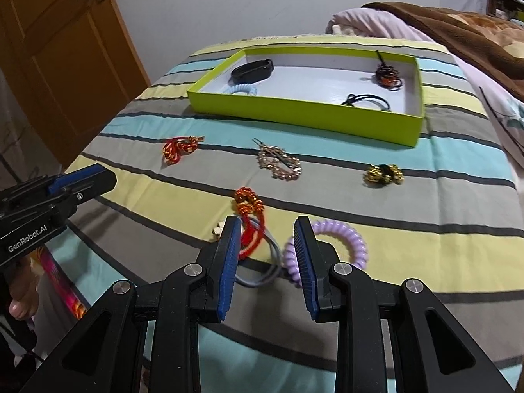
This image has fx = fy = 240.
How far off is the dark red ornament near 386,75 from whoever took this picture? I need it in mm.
267mm

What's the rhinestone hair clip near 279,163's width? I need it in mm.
25mm

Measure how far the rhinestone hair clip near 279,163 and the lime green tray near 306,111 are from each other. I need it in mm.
58mm

